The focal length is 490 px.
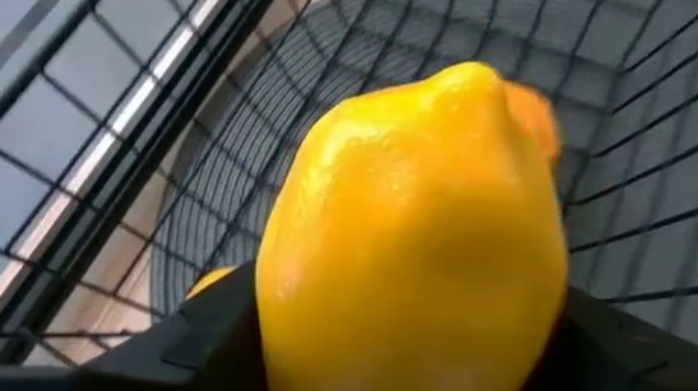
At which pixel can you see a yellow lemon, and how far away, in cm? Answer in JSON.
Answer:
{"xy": [413, 252], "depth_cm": 6.7}

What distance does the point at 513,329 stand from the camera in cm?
7.3

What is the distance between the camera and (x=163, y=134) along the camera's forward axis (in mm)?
283

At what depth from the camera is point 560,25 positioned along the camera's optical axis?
0.286 m

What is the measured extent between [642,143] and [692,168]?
26 millimetres

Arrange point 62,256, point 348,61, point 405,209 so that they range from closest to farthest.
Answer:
point 405,209, point 62,256, point 348,61

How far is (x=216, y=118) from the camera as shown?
0.956ft

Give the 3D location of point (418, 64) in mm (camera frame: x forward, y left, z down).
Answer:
(286, -40, -77)

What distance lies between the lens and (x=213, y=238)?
26.2 cm

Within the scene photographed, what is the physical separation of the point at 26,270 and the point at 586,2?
0.350 m

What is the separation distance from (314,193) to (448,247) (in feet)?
0.066

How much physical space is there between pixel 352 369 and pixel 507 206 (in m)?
0.033

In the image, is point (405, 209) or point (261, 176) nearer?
point (405, 209)

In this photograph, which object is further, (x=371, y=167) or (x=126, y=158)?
(x=126, y=158)

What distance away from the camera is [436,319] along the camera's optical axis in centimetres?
7.1

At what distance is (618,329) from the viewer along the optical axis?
0.229 ft

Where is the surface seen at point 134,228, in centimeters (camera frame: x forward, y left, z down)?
(27.1, 11.9, 1.8)

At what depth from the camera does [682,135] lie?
252mm
